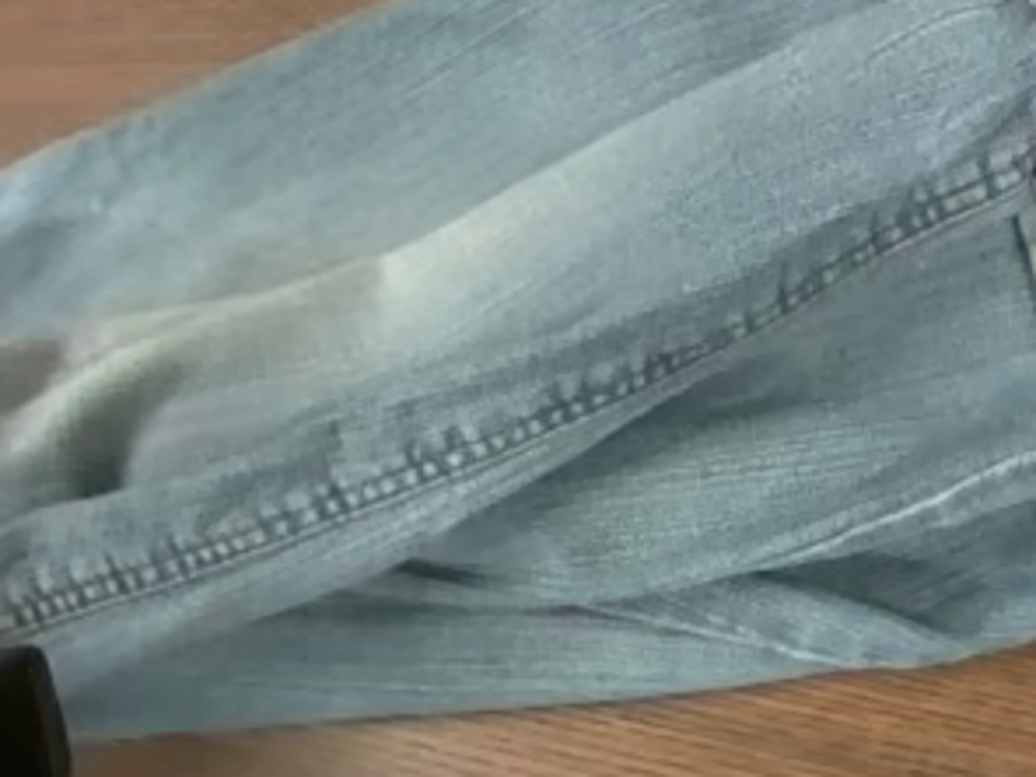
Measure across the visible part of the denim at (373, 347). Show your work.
Real span ≈ 18.7 cm
Endpoints: (281, 48), (484, 703)
Span in the image = √((484 - 281)² + (703 - 48)²) = 686 px
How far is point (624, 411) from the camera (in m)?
0.255
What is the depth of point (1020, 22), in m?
0.240
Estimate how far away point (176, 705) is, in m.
0.281
